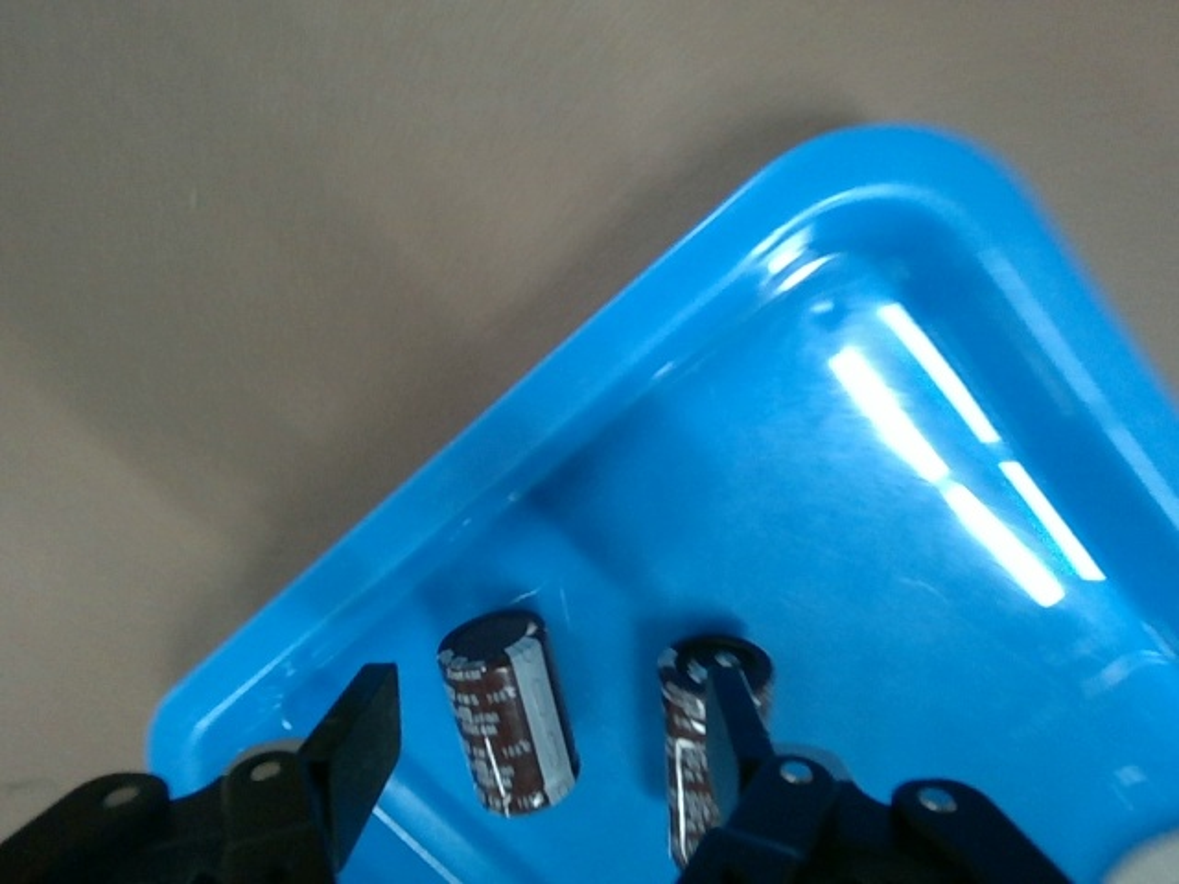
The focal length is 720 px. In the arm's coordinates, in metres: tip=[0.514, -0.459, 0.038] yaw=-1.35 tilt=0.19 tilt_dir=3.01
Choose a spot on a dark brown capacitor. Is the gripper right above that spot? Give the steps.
Dark brown capacitor: at (492, 662)
Where the gripper would land: (569, 627)
Error right in the image ≈ -0.018 m
Error up in the image ≈ 0.002 m
Image right, in the arm's axes = (cos(yaw), sin(yaw)) = (cos(-1.35), sin(-1.35)) = (0.219, -0.976)
Image up, in the arm's axes = (-sin(yaw), cos(yaw)) = (0.976, 0.219)
Move = error right * image right + error up * image up = -0.018 * (0.219, -0.976) + 0.002 * (0.976, 0.219) = (-0.002, 0.018) m
Goal = tip + move = (0.514, -0.459) + (-0.002, 0.018) = (0.512, -0.441) m
Length of the move = sqrt((-0.002)^2 + 0.018^2) = 0.018 m
Lined up (within 0.02 m)? 0.018 < 0.02, so yes
